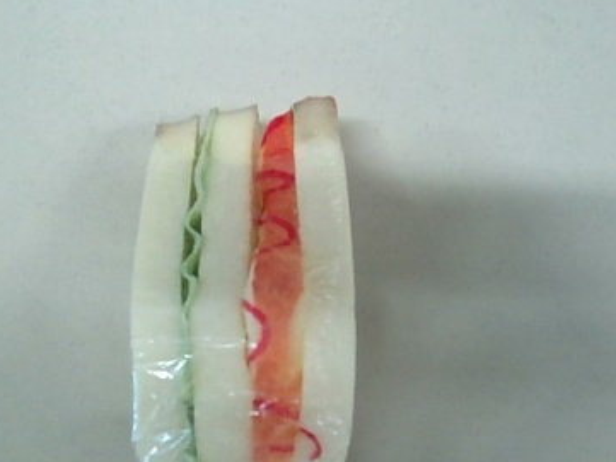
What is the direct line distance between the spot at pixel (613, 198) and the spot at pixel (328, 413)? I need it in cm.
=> 12.5
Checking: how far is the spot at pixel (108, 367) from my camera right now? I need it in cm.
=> 21.9
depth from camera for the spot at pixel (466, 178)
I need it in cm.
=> 20.2
